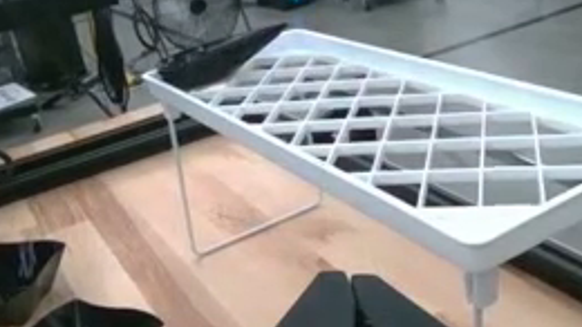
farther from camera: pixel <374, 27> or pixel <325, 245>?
Pixel <374, 27>
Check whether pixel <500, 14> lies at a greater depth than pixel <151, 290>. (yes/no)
Yes
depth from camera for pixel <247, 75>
About 20.4 inches
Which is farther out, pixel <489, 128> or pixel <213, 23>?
Pixel <213, 23>
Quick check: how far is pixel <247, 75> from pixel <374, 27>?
About 121.0 inches
